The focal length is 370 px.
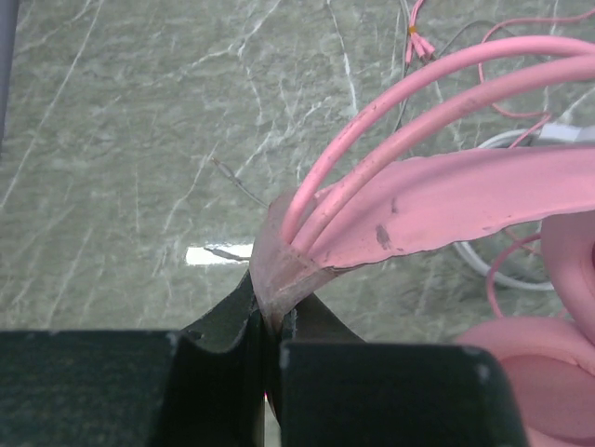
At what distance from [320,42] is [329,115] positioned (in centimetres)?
10.7

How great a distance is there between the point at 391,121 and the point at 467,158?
37.6cm

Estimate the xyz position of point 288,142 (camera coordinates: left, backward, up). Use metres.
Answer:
(0.010, -0.465, 0.107)

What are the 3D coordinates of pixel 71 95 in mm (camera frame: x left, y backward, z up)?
(307, -491, 178)

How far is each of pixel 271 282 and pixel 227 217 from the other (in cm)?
36.3

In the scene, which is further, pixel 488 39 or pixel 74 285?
pixel 488 39

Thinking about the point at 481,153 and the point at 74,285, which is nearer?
the point at 481,153

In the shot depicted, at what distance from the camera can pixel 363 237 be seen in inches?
3.83

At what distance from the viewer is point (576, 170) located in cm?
10.1

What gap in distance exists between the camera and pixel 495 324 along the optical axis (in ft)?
0.709

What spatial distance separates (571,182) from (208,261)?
0.393 m

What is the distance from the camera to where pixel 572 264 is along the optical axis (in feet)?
0.593

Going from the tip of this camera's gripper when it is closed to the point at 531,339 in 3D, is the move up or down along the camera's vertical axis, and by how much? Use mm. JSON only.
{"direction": "down", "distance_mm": 45}

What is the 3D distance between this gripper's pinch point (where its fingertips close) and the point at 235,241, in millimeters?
304

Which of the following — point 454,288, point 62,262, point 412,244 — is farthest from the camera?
point 62,262

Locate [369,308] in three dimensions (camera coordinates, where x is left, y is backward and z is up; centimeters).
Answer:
(-8.5, -42.4, -9.6)

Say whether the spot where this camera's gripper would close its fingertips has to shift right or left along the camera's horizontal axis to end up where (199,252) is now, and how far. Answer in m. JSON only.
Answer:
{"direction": "left", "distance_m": 0.112}

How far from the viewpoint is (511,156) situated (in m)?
0.109

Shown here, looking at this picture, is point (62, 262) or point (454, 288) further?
point (62, 262)

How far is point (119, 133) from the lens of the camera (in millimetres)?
477

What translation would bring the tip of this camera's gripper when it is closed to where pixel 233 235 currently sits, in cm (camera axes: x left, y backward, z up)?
(7.1, -29.7, 0.6)

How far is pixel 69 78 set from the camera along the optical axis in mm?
495

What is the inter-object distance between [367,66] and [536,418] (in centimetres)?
43.0

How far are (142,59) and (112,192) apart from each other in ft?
0.624

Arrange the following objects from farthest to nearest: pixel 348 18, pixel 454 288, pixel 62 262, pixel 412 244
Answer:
1. pixel 348 18
2. pixel 62 262
3. pixel 454 288
4. pixel 412 244

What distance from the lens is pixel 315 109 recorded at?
1.544 ft

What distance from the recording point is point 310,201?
0.339 feet
